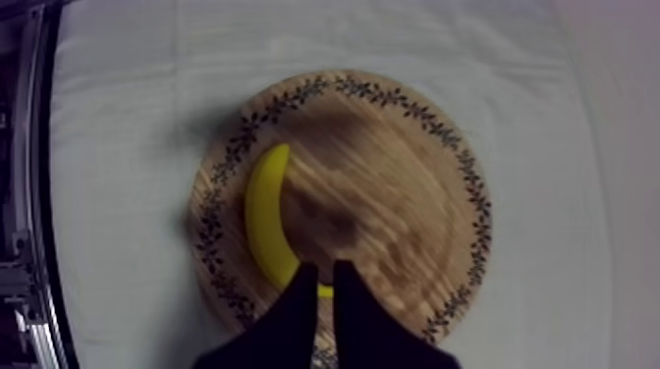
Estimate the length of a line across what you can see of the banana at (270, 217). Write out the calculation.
Actual size ≈ 11.6 cm
Edges: (264, 154), (277, 286)
Size in pixels = √((277 − 264)² + (286 − 154)²) = 133 px
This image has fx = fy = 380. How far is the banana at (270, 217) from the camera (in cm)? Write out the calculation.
Depth = focal length × actual size / size in pixels = 380 × 11.6 / 133 = 33.1 cm
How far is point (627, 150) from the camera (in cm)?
41.9
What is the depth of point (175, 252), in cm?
31.9
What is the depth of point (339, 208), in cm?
36.0
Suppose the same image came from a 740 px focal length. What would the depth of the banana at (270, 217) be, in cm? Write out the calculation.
Depth = focal length × actual size / size in pixels = 740 × 11.6 / 133 = 64.5 cm
